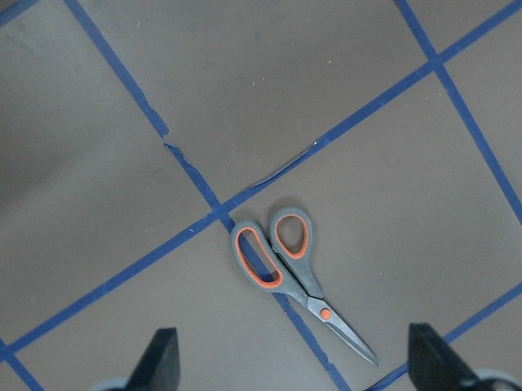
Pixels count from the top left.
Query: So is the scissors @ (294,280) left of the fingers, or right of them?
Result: right
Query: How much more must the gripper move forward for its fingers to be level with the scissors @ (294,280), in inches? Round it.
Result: 7 inches
